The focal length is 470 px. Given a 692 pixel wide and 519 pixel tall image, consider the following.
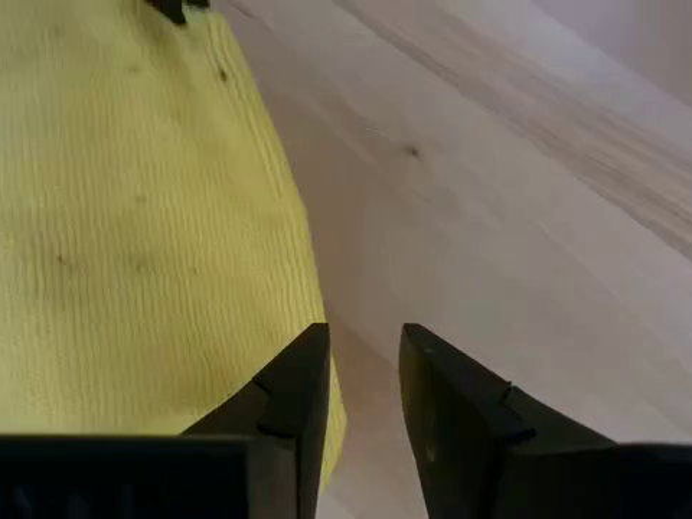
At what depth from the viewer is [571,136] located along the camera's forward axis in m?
0.175

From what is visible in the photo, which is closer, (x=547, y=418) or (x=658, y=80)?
(x=547, y=418)

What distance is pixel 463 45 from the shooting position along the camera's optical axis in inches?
7.25

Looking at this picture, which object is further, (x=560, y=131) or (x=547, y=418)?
(x=560, y=131)

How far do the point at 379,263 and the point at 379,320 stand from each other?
0.068 feet

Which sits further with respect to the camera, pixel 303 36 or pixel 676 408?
pixel 303 36

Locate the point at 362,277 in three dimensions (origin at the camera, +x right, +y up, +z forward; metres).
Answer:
(0.006, -0.007, 0.170)

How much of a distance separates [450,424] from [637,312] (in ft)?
0.396

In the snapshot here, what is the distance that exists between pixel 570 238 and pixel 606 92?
0.058 meters

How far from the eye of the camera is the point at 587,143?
174 mm

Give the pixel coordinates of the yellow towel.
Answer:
(104, 216)

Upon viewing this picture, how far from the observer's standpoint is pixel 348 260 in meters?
0.172

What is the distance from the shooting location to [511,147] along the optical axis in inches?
6.90

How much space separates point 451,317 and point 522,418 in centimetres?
10.4

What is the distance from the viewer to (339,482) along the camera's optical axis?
0.158 m

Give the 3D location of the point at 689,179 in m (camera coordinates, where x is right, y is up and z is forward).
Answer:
(0.121, 0.028, 0.169)

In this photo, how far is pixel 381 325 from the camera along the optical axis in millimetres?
167

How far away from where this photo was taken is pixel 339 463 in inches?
6.26
